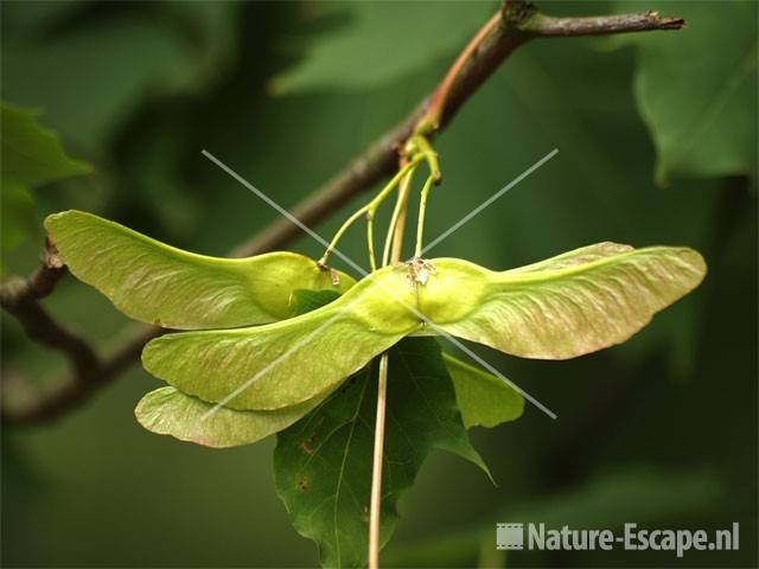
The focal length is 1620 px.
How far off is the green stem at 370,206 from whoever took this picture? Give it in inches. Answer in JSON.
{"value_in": 9.0}

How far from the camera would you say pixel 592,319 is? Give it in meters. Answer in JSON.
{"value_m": 0.207}

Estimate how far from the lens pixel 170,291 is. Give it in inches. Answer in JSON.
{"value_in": 8.6}

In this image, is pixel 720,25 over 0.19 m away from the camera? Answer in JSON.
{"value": true}

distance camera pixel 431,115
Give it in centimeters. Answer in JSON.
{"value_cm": 26.5}

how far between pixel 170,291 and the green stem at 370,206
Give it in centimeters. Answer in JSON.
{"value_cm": 3.2}

